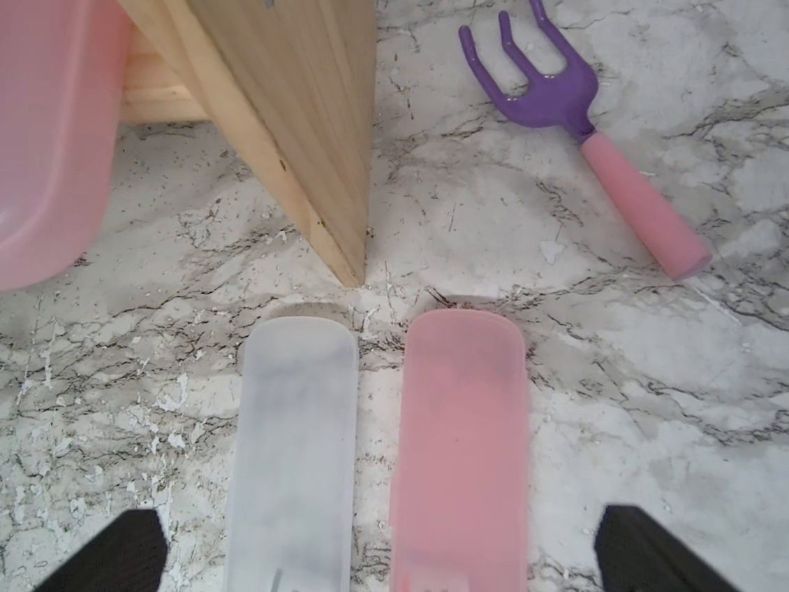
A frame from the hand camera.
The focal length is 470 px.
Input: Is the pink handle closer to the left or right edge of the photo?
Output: Right
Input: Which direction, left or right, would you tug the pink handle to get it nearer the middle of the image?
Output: Left
